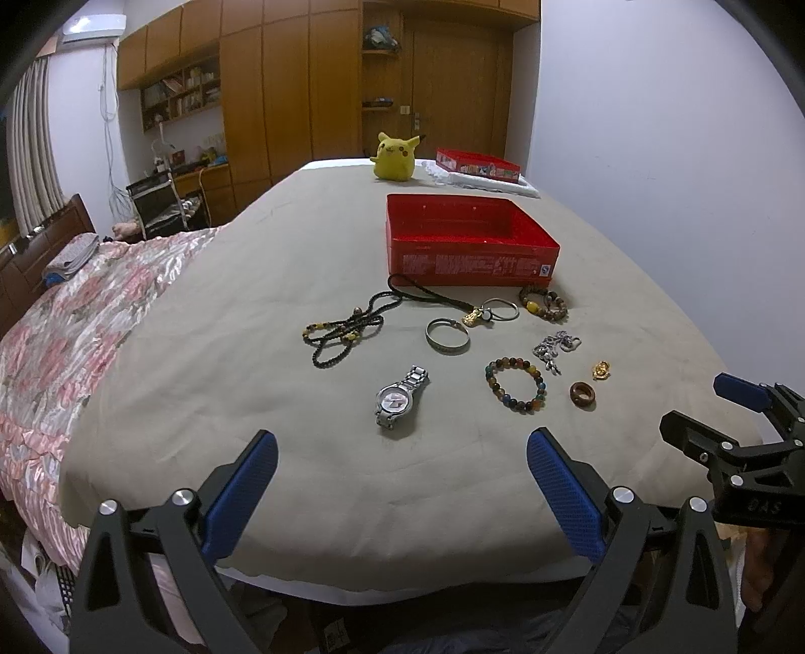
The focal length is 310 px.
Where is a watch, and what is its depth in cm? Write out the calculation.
Position in the image: (395, 400)
Opposite edges: (389, 385), (411, 406)
Apparent size = √((411 − 389)² + (406 − 385)²) = 30 px
Actual size ≈ 2.7 cm
Distance from the camera = focal length × actual size ÷ apparent size = 310 × 2.7 ÷ 30 = 27.9 cm
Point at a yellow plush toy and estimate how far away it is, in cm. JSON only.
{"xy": [395, 153], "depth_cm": 80.0}
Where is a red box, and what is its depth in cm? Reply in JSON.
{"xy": [476, 164], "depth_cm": 86.8}
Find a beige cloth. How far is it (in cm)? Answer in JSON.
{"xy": [437, 500], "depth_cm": 20.8}
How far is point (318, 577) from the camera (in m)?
0.18
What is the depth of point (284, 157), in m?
1.96
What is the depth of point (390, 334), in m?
0.34
